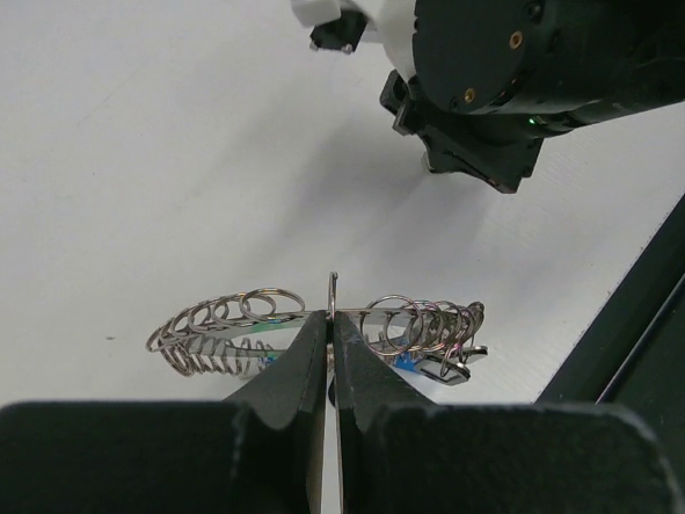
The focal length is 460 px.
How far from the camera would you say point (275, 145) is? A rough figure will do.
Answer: Around 39 centimeters
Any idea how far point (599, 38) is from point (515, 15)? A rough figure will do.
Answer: Around 3 centimeters
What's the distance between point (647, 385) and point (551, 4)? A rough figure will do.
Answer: Around 29 centimeters
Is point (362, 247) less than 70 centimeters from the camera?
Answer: Yes
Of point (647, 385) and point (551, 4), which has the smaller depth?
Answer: Point (551, 4)
